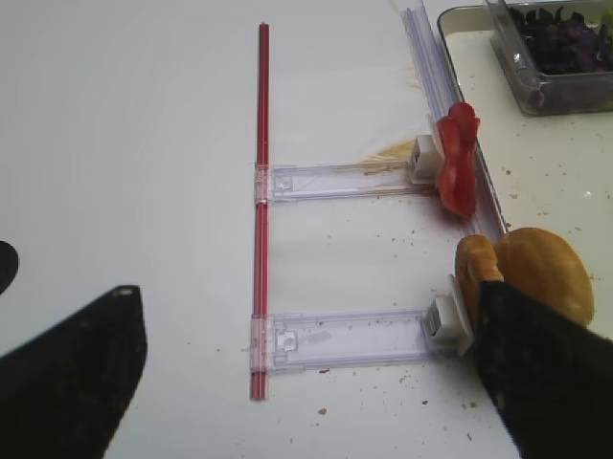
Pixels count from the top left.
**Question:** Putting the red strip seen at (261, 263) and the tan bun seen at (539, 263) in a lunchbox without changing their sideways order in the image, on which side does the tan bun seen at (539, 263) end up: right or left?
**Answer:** Right.

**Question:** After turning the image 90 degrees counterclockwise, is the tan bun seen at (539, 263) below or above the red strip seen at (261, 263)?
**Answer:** Above.

